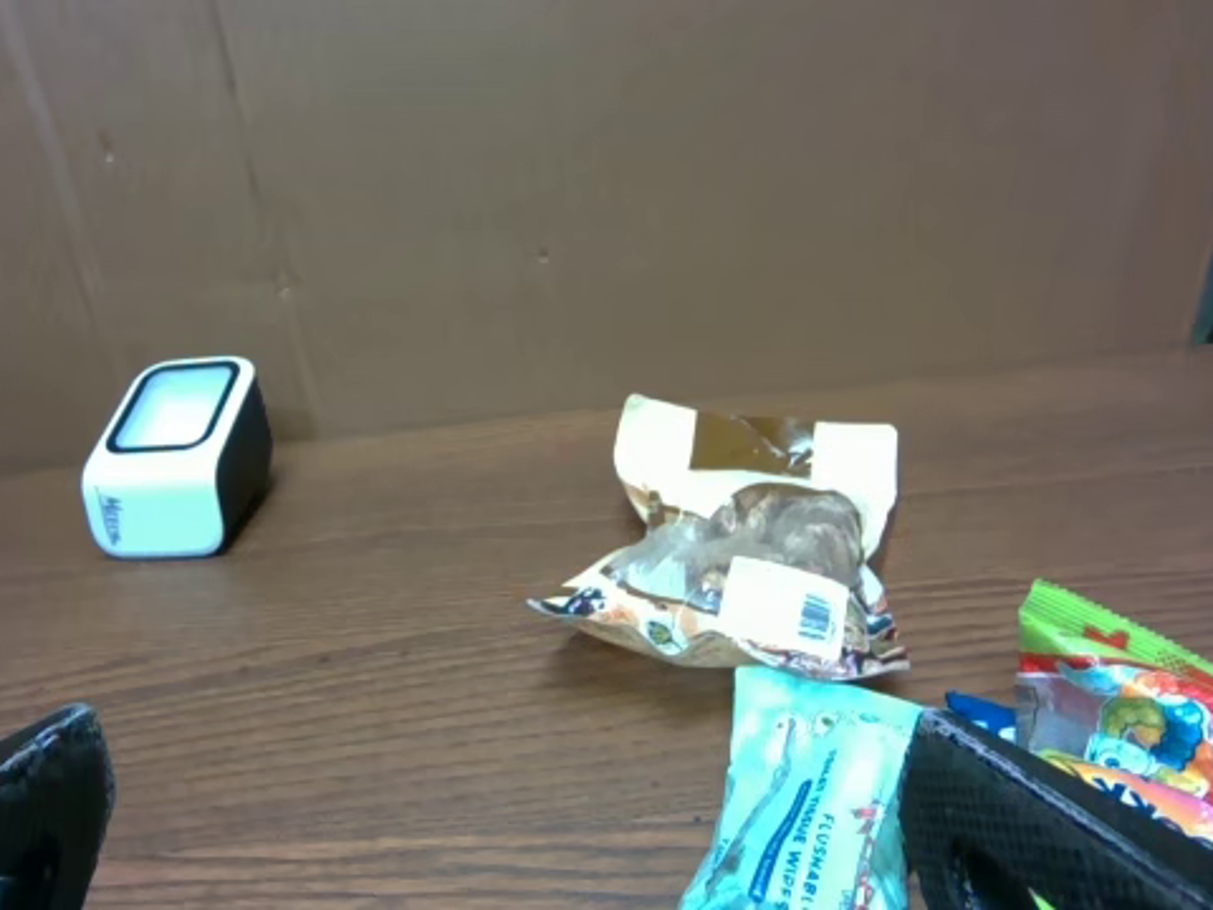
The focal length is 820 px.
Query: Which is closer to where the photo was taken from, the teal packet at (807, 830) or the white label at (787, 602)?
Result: the teal packet
